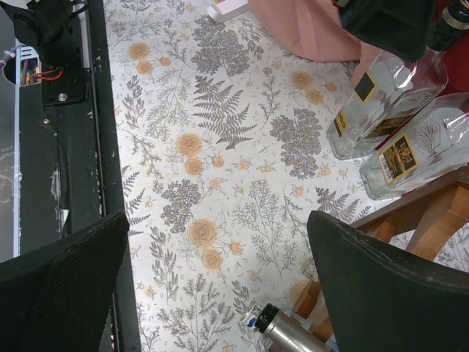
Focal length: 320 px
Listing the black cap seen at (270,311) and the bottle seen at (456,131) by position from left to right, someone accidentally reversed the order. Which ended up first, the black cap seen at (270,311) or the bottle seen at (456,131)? The bottle.
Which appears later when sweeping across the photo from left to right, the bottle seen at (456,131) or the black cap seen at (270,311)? The bottle.
